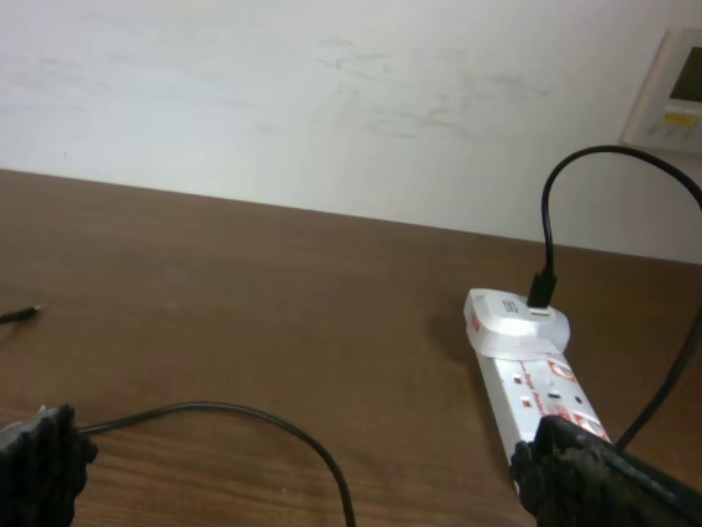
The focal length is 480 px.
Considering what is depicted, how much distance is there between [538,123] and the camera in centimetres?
58.5

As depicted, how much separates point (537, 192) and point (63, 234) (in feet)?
1.853

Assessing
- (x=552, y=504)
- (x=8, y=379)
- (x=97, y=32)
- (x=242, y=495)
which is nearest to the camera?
(x=552, y=504)

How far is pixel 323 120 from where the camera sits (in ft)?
1.895

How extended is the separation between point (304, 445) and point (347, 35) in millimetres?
439

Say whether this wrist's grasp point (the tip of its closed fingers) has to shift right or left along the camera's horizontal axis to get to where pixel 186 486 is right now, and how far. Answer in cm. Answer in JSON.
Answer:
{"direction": "left", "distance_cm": 8.4}

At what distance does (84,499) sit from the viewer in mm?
241

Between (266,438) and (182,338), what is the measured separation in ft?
0.382

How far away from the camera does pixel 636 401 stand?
39.7 centimetres

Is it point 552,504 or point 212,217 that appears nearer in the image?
point 552,504

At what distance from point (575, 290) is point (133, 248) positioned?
0.485m

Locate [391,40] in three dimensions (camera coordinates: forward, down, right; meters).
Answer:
(0.535, -0.250, 0.044)

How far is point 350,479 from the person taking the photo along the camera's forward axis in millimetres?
284

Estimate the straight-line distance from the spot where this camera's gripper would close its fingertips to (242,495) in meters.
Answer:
0.199

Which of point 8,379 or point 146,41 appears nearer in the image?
point 8,379

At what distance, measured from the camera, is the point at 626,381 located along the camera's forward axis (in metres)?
0.421

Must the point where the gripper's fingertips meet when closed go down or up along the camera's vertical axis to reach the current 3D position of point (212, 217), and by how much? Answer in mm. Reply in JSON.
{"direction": "up", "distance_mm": 91}

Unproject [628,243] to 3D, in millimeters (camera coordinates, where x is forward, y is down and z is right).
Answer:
(667, -27, 369)

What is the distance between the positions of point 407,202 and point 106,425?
1.485 feet

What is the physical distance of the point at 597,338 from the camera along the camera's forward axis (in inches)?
18.60

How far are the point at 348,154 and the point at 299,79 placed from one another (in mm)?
108

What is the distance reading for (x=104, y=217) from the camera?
0.524 meters

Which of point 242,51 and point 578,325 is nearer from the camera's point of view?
point 578,325

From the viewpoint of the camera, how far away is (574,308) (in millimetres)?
517

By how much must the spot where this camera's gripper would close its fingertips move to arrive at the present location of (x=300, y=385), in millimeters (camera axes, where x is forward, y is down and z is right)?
(251, 55, -29)

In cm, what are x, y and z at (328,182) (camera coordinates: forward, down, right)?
(61.6, -10.5, -3.1)

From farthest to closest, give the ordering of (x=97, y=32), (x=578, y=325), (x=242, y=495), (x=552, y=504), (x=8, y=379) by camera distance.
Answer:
1. (x=97, y=32)
2. (x=578, y=325)
3. (x=8, y=379)
4. (x=242, y=495)
5. (x=552, y=504)
